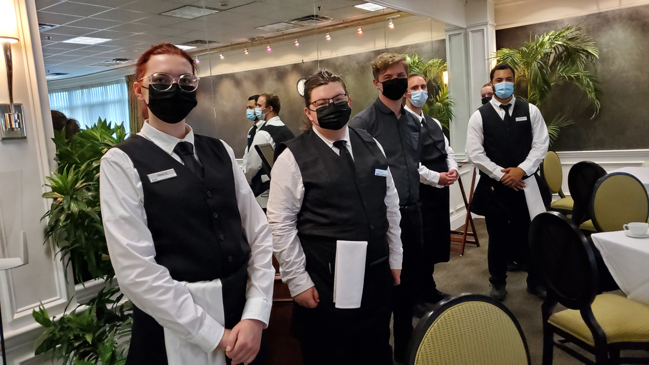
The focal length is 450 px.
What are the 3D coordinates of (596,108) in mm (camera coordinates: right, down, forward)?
(3692, -1007, 6102)

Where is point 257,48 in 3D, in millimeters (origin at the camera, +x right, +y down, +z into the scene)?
(-589, -1178, 3965)

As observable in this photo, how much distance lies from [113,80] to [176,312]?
1.82m

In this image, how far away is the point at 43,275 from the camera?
2.07m

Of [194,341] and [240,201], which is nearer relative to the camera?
[194,341]

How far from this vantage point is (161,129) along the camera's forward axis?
1397mm

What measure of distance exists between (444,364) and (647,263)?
1465 millimetres

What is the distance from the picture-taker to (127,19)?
2.89 metres

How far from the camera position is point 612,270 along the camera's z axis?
7.32ft

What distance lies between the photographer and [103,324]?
7.13 ft

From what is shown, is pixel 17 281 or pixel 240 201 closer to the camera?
pixel 240 201

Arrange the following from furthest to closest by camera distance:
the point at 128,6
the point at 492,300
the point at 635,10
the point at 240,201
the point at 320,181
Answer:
the point at 635,10 → the point at 128,6 → the point at 320,181 → the point at 240,201 → the point at 492,300

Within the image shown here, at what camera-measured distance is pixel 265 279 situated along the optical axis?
58.0 inches

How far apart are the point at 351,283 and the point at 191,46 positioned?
223 centimetres

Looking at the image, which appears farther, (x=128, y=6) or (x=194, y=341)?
(x=128, y=6)

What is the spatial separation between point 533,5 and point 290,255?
6162 mm

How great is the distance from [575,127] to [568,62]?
0.91 meters

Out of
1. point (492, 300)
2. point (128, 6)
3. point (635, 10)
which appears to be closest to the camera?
point (492, 300)

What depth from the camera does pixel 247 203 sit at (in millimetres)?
1555

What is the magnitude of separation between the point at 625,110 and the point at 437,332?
20.5 ft

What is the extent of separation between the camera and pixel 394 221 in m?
2.14

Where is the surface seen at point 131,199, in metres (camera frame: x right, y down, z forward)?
(-0.54, 0.05, 1.25)

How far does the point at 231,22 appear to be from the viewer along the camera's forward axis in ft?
12.0
